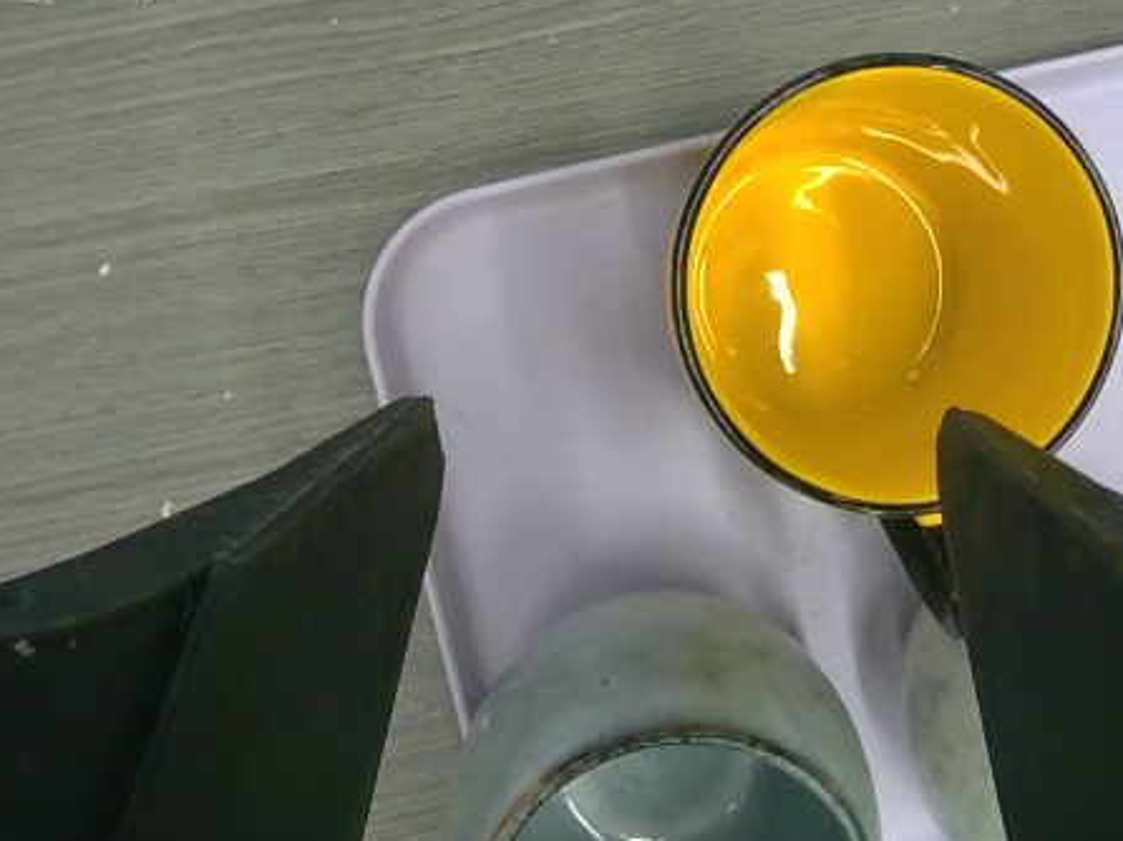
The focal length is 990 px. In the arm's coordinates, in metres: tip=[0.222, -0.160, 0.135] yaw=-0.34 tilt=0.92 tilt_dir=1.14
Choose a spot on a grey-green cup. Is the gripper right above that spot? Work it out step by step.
Grey-green cup: pixel (668, 812)
Where the gripper would land: (639, 390)
Error right in the image: about 0.008 m
Error up in the image: about -0.106 m
Image right, in the arm's axes = (cos(yaw), sin(yaw)) = (cos(-0.34), sin(-0.34)) = (0.943, -0.333)
Image up, in the arm's axes = (-sin(yaw), cos(yaw)) = (0.333, 0.943)
Move = error right * image right + error up * image up = 0.008 * (0.943, -0.333) + (-0.106) * (0.333, 0.943) = (-0.028, -0.103) m
Goal = tip + move = (0.222, -0.160) + (-0.028, -0.103) = (0.194, -0.263) m
Length of the move = sqrt((-0.028)^2 + (-0.103)^2) = 0.107 m
Lined up (within 0.02 m)? 0.107 >= 0.02, so no
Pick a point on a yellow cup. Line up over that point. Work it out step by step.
Yellow cup: pixel (897, 253)
Where the gripper would land: (639, 390)
Error right in the image: about 0.067 m
Error up in the image: about 0.038 m
Image right, in the arm's axes = (cos(yaw), sin(yaw)) = (cos(-0.34), sin(-0.34)) = (0.943, -0.333)
Image up, in the arm's axes = (-sin(yaw), cos(yaw)) = (0.333, 0.943)
Move = error right * image right + error up * image up = 0.067 * (0.943, -0.333) + 0.038 * (0.333, 0.943) = (0.076, 0.014) m
Goal = tip + move = (0.222, -0.160) + (0.076, 0.014) = (0.298, -0.146) m
Length of the move = sqrt(0.076^2 + 0.014^2) = 0.077 m
Lined up to begin with (within 0.02 m)? 0.077 >= 0.02, so no
